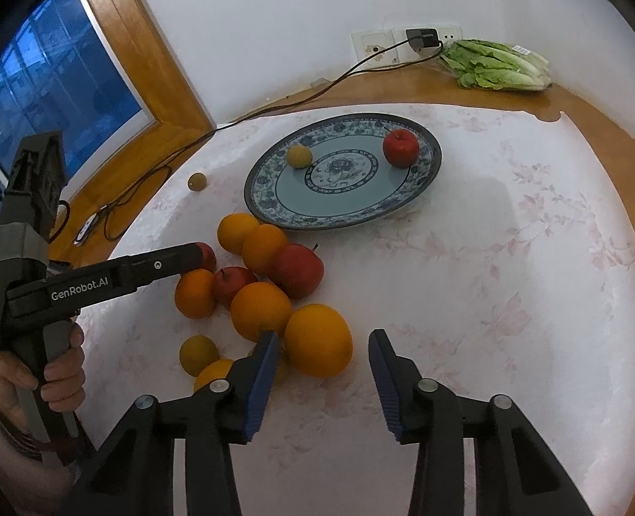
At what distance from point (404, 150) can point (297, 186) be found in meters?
0.10

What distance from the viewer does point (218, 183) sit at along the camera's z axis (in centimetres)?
29.5

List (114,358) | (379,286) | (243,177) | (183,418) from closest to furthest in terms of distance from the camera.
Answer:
1. (183,418)
2. (379,286)
3. (114,358)
4. (243,177)

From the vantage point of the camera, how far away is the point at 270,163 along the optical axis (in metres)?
0.26

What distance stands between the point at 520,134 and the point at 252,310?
30.6cm

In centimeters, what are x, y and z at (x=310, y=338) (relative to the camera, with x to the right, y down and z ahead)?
(-0.3, 3.7, 11.6)

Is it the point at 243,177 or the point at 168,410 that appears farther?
the point at 243,177

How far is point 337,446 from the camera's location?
4.12 inches

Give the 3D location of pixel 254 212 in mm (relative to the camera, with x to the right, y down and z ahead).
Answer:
(-50, -36, 199)

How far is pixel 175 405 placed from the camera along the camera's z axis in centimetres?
6.5

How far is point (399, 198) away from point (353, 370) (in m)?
0.12

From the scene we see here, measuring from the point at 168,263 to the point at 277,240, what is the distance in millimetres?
76

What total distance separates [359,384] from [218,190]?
0.26 metres

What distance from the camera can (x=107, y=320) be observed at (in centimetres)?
21.8

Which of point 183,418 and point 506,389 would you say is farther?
point 506,389

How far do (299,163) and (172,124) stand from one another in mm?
395

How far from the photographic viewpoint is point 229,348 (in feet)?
0.51

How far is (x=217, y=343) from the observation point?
16.1 cm

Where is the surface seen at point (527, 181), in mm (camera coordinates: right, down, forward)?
(171, -66, 156)

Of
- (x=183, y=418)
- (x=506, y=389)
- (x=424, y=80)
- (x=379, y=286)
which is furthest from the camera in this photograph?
(x=424, y=80)

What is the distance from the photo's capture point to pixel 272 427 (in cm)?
11.9

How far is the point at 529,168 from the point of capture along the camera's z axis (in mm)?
163

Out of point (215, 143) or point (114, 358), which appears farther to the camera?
point (215, 143)
